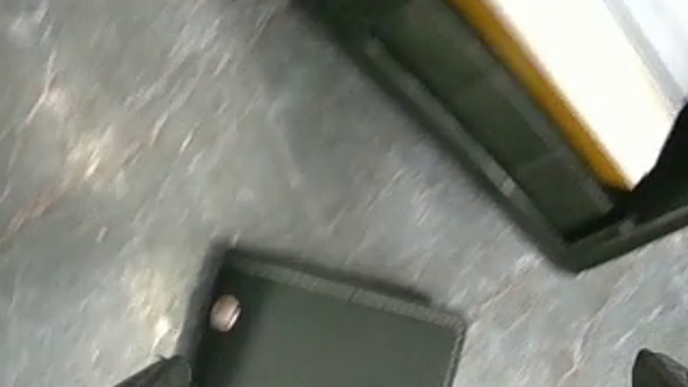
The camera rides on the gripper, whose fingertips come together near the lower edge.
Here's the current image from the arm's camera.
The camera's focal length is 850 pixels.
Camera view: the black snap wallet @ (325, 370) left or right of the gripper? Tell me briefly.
The black snap wallet @ (325, 370)? left.
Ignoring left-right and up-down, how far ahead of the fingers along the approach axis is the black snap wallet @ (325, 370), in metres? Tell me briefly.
Approximately 0.045 m.
